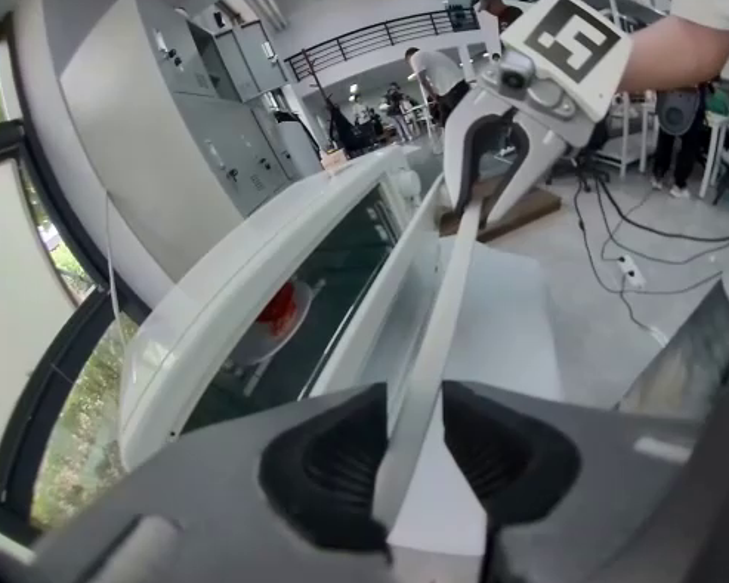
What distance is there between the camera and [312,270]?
0.46 m

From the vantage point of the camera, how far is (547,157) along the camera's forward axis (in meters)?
0.12

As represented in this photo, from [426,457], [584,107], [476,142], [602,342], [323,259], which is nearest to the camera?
[584,107]

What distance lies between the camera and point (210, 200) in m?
0.58

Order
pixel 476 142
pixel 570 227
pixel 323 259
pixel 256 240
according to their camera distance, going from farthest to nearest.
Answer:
1. pixel 570 227
2. pixel 323 259
3. pixel 256 240
4. pixel 476 142

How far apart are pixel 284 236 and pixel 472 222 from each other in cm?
14.3

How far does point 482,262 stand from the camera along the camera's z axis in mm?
408

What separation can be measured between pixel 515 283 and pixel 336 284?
0.34 meters

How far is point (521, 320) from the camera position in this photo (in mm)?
289

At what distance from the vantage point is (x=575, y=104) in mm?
83

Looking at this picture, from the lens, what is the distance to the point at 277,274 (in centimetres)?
15.5

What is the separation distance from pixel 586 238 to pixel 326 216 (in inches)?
67.24

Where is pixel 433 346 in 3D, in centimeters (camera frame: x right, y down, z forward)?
(3.5, 2.9, 10.9)

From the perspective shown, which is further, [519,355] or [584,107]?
[519,355]

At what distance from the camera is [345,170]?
0.27 meters

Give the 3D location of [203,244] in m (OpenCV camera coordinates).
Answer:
(-0.530, -0.141, 0.667)

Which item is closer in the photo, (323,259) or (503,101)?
(503,101)

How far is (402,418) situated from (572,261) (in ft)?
4.99

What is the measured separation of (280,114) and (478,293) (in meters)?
2.99

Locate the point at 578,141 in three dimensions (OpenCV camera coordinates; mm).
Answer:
(153, -111, 96)

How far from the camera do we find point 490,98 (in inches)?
4.79

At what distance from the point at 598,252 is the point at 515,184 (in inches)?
59.78

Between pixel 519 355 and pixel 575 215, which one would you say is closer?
pixel 519 355
